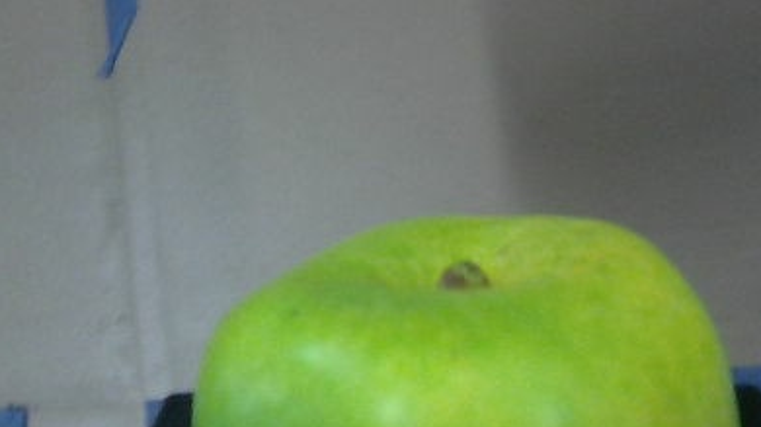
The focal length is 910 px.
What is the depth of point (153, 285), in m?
0.26
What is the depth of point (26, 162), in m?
0.26
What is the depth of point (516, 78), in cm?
24.6
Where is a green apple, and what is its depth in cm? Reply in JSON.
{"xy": [453, 388], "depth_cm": 12.9}
